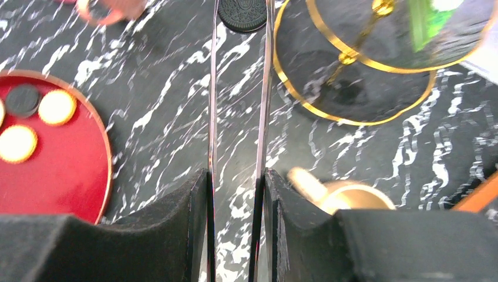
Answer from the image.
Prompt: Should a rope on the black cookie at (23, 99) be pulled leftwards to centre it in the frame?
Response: no

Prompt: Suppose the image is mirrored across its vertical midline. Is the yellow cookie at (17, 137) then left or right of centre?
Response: right

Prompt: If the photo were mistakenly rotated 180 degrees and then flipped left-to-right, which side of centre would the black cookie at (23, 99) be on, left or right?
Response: left

